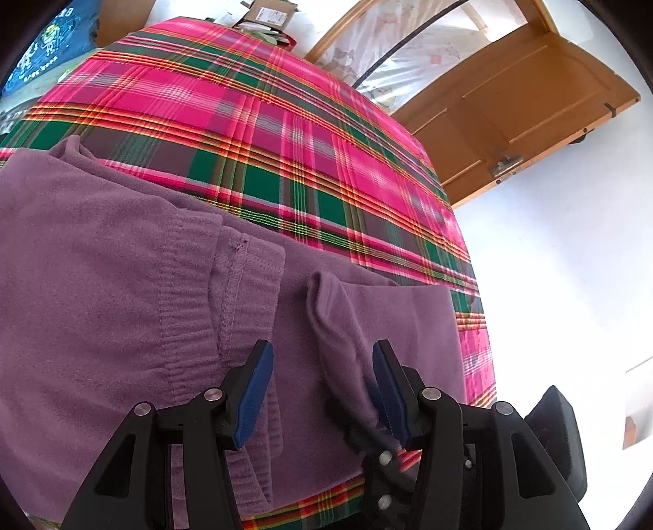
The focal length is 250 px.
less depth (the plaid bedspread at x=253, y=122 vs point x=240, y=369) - point x=240, y=369
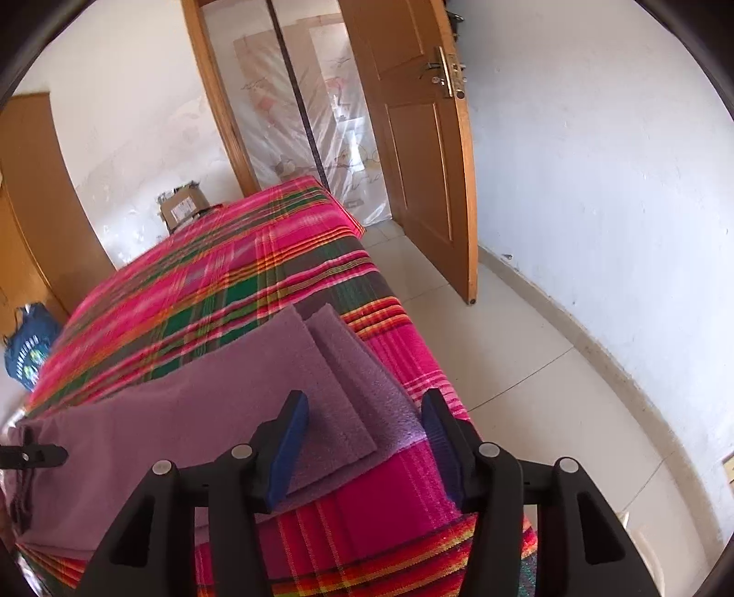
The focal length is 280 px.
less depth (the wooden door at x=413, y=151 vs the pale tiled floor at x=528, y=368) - the pale tiled floor
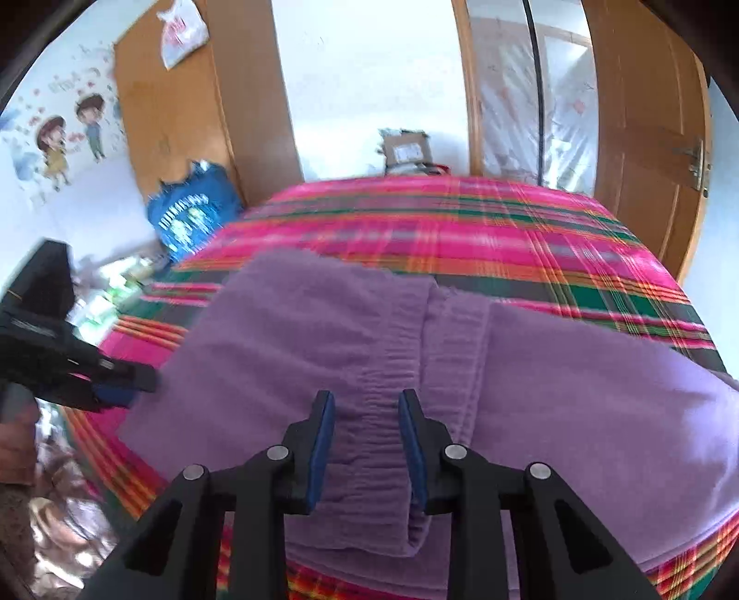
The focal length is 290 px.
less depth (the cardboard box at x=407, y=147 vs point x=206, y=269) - point x=206, y=269
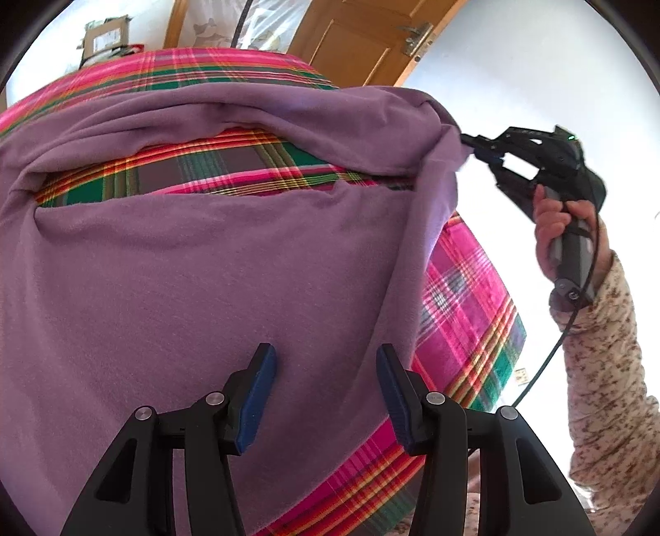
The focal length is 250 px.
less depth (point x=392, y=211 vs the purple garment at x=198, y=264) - the purple garment at x=198, y=264
